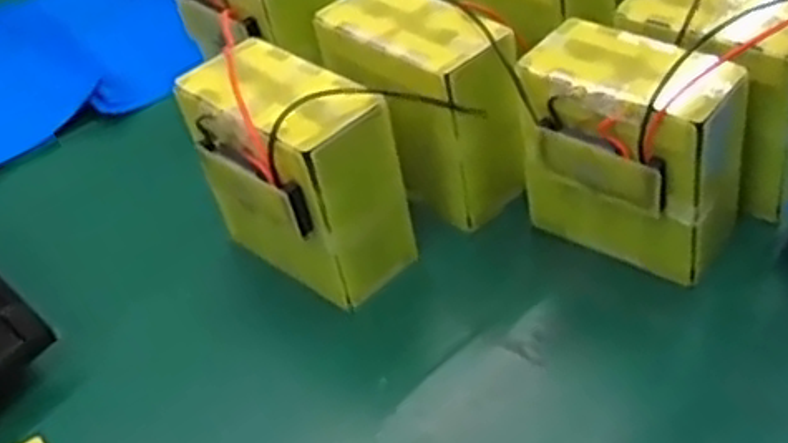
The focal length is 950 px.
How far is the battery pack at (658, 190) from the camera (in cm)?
66.7
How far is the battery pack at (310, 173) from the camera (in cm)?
67.7
